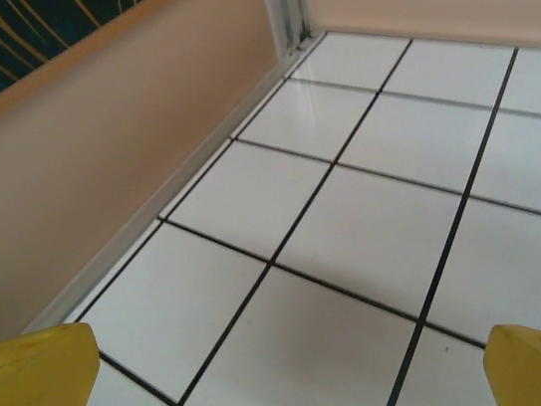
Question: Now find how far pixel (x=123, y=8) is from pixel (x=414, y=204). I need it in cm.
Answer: Just about 27.7 cm.

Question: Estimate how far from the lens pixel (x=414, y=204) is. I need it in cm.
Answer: I'd estimate 26.9 cm.

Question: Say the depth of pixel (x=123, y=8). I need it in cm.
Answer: Maybe 32.3 cm.

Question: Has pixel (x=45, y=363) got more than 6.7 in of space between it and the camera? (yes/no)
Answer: no

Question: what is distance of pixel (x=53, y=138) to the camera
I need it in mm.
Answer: I'd estimate 294 mm.

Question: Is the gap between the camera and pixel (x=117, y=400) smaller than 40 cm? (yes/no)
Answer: yes

